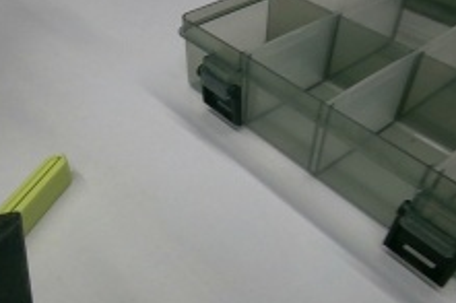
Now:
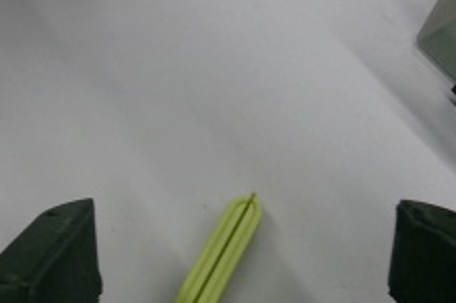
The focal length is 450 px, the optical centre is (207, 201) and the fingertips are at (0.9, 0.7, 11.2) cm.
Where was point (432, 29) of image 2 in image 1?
[191, 74]
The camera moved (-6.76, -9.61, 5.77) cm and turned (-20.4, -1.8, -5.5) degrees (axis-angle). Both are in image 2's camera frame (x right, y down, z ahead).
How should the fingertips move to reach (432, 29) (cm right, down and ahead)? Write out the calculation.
Match in image 1: (191, 74)
Lens distortion: small
With the camera's turn undone = (191, 74) rotated by (20.4, 1.8, 5.5) degrees = (227, -128)
Parallax in x = 227 - 432 = -205 px
Pixels from centre = 227 - 207 = 20 px
Depth = (focal length * move right - pixels from centre * move ahead) / parallax = (450 * (-6.76) - 20 * 5.77) / (-205) = (-3042 - 115.4) / (-205) = -3157.4 / (-205) = 15.4 cm
Right of the camera = (x - centre x) * depth / focal length = (432 - 207) * 15.4 / 450 = 7.7 cm
Down from the camera = (y - centre y) * depth / focal length = (29 - 201) * 15.4 / 450 = -5.9 cm
Offset = (right, down, depth) - fingertips = (7.7, -5.9, 15.4) - (0.9, 0.7, 11.2) = (6.8, -6.6, 4.2) cm
Would the fingertips close on that exact spot? no
